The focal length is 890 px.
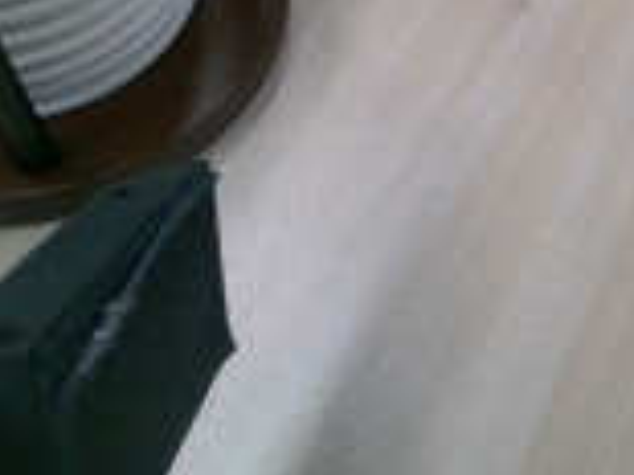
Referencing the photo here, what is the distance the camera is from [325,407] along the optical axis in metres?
0.16

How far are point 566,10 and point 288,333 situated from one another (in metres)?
0.10

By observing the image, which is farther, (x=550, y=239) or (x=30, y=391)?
(x=550, y=239)

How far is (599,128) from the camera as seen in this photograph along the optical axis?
184 millimetres

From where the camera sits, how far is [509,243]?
6.82 inches

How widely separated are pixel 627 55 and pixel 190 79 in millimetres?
97

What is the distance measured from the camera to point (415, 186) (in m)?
0.18

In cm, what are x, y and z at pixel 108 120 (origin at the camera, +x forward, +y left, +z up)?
(17.1, 3.8, 2.2)

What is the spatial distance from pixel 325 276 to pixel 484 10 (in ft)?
0.24

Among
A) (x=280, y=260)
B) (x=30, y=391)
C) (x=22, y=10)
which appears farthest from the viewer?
(x=280, y=260)

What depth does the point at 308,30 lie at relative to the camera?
7.63 inches

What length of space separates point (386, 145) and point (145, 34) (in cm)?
5.1

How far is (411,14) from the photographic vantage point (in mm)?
196

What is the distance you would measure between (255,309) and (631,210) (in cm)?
7.8

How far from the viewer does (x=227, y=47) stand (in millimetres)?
179

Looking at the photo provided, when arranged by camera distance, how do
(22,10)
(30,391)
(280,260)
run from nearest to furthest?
(30,391)
(22,10)
(280,260)

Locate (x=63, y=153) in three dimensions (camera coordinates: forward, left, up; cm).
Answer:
(16.8, 4.5, 1.6)

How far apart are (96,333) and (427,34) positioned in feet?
0.45

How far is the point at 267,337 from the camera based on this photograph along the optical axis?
0.545 feet

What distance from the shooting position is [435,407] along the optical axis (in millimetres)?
161

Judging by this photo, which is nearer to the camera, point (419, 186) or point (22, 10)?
point (22, 10)

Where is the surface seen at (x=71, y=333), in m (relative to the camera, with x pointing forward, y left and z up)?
(0.073, 0.018, -0.007)
